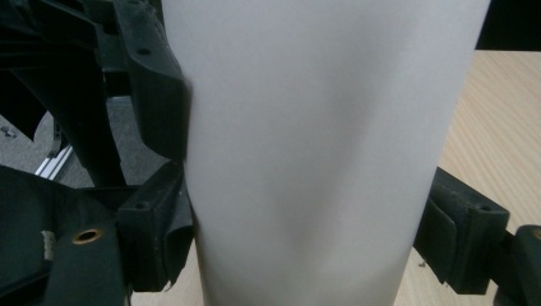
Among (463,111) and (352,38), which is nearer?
(352,38)

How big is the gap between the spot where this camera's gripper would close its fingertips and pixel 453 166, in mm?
221

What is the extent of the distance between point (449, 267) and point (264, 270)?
0.047 metres

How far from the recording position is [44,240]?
27.4cm

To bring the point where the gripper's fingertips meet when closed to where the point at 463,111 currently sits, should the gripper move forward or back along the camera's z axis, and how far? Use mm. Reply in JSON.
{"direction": "forward", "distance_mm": 198}

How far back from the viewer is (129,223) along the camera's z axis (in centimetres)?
6.4

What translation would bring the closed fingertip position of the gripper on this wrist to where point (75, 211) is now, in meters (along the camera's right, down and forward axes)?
(-0.235, 0.061, 0.208)

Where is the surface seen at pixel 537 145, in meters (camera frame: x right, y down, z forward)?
(0.270, -0.007, 0.278)

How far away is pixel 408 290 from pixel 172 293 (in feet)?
0.531

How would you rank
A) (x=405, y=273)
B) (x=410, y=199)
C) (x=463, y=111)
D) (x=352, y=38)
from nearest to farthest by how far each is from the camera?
(x=352, y=38)
(x=410, y=199)
(x=405, y=273)
(x=463, y=111)

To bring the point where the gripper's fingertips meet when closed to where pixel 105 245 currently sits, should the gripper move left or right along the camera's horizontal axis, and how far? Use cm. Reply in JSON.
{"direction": "left", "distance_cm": 4.3}

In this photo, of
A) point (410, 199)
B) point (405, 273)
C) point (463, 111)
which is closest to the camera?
point (410, 199)

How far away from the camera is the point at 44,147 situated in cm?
107.8

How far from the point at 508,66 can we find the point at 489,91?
75 millimetres

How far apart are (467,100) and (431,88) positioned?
0.344 m

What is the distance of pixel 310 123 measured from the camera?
49 millimetres

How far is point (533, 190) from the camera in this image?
243 millimetres

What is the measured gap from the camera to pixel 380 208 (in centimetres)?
6.0

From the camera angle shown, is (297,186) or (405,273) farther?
(405,273)

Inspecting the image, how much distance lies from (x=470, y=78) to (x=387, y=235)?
38.6 cm

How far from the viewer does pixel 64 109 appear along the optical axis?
0.346 m

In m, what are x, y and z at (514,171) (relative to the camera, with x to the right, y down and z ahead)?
(0.228, 0.017, 0.256)

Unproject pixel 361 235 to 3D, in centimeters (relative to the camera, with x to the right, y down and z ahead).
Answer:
(2.1, 1.9, 6.2)

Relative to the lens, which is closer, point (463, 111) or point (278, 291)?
point (278, 291)

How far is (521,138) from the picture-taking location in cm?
28.5

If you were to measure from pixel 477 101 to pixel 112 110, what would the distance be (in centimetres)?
123.4

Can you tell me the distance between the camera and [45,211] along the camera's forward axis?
29.8cm
